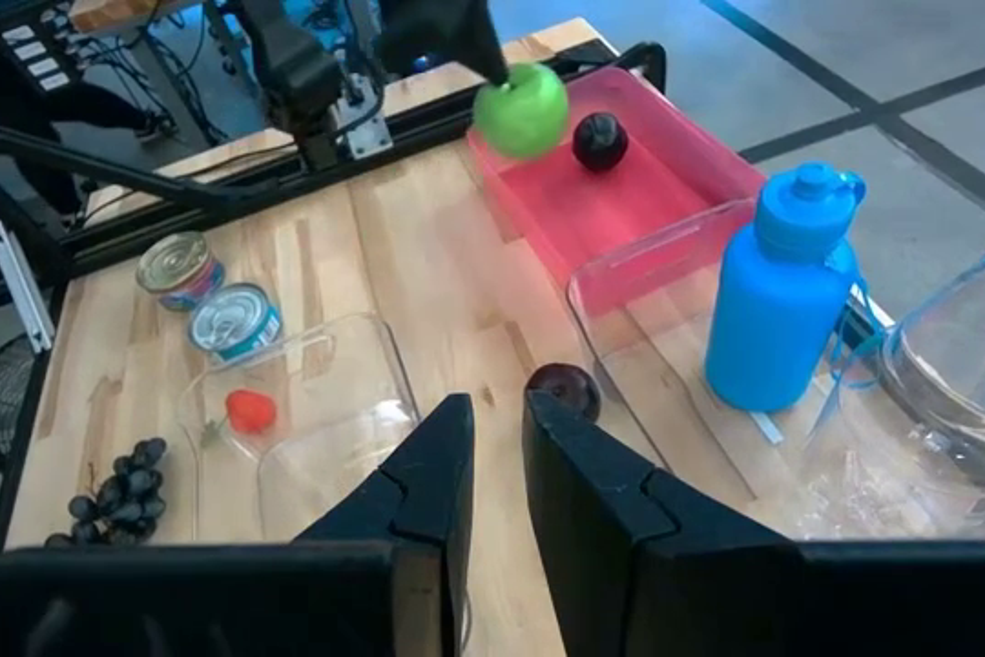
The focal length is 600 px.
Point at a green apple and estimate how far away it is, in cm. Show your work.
Location: (520, 108)
Edges: (473, 111), (568, 111)
Size in pixels = 568 − 473 = 95 px
Real size ≈ 8.0 cm
Depth = focal length × real size ÷ size in pixels = 600 × 8.0 ÷ 95 = 50.5 cm
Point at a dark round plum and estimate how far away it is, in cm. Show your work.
Location: (597, 137)
Edges: (580, 122), (620, 162)
Size in pixels = √((620 − 580)² + (162 − 122)²) = 57 px
Real size ≈ 5.9 cm
Depth = focal length × real size ÷ size in pixels = 600 × 5.9 ÷ 57 = 62.1 cm
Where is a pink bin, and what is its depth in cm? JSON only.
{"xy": [577, 210], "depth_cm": 61.5}
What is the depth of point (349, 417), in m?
0.522
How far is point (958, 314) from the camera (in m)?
0.213
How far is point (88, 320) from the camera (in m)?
0.685
